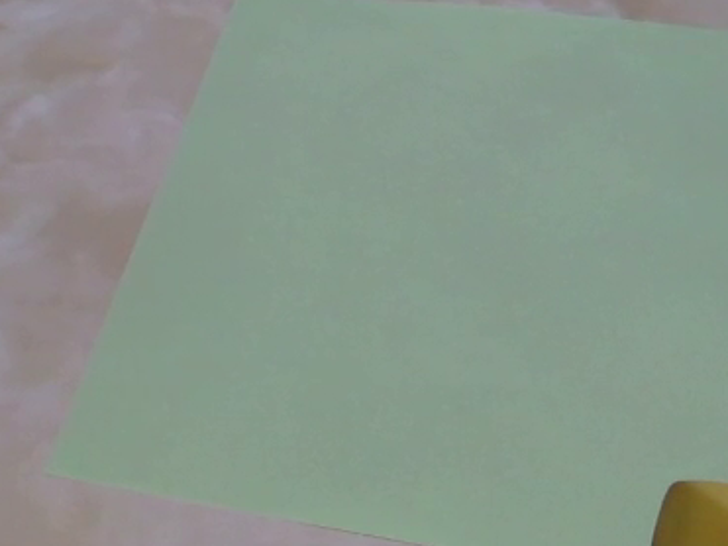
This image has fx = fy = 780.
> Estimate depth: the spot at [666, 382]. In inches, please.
About 7.5 in.
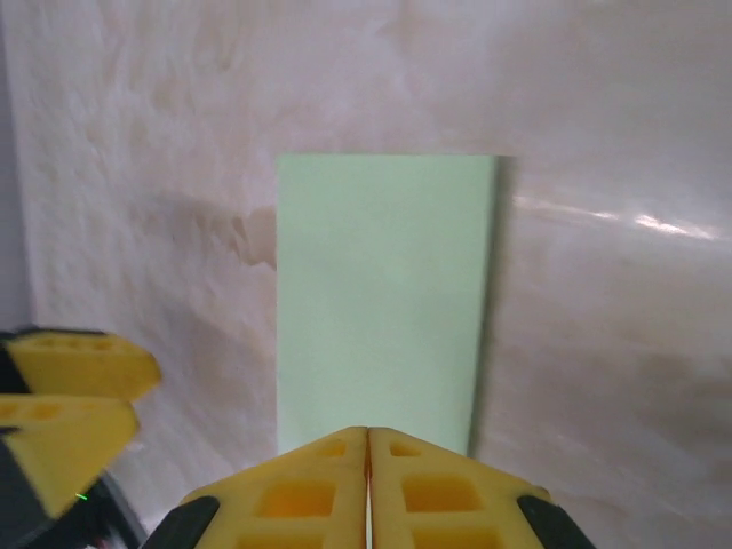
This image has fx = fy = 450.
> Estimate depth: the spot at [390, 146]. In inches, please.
About 5.4 in.
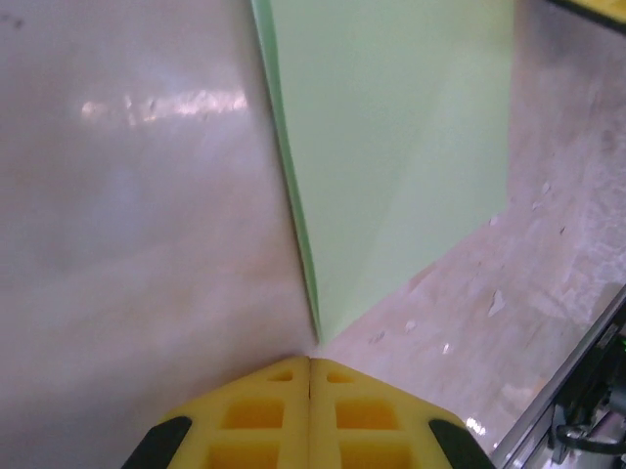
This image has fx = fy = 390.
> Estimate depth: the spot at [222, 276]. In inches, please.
About 3.0 in.
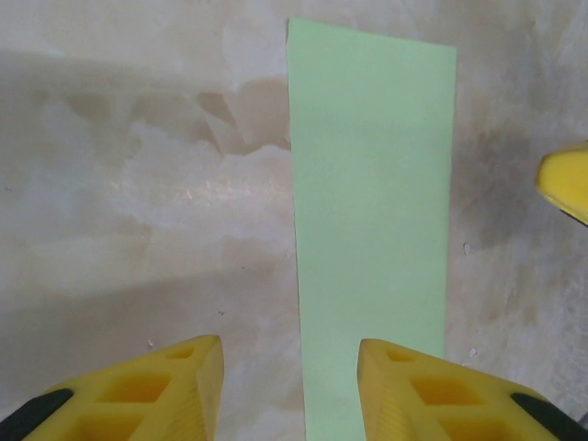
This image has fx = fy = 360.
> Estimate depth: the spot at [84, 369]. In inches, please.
About 4.1 in.
